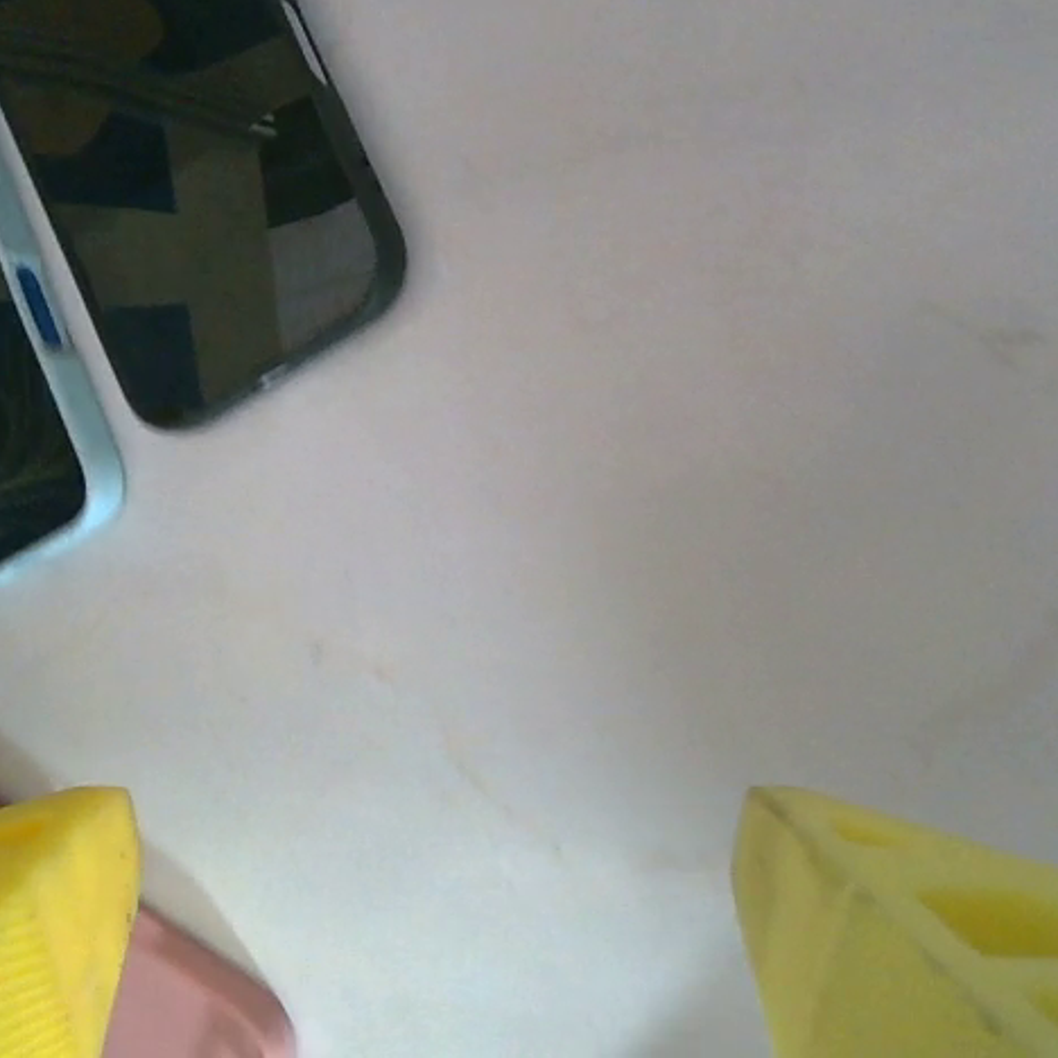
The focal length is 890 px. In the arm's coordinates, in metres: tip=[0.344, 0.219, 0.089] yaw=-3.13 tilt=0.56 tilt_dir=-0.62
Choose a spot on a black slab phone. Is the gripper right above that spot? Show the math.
Black slab phone: pixel (215, 200)
Spot straight below the gripper: (628, 645)
Gap right in the picture ≈ -0.084 m
Gap up in the picture ≈ 0.084 m
Picture right, in the arm's axes = (cos(yaw), sin(yaw)) = (cos(-3.13), sin(-3.13)) = (-1.000, -0.012)
Picture up, in the arm's axes = (-sin(yaw), cos(yaw)) = (0.012, -1.000)
Move = gap right × picture right + gap up × picture up = -0.084 × (-1.000, -0.012) + 0.084 × (0.012, -1.000) = (0.085, -0.083) m
New position = tip + move = (0.344, 0.219) + (0.085, -0.083) = (0.429, 0.136) m
Distance to move = √(0.085² + (-0.083)²) = 0.119 m
Lined up (within 0.02 m)? 0.119 ≥ 0.02, so no
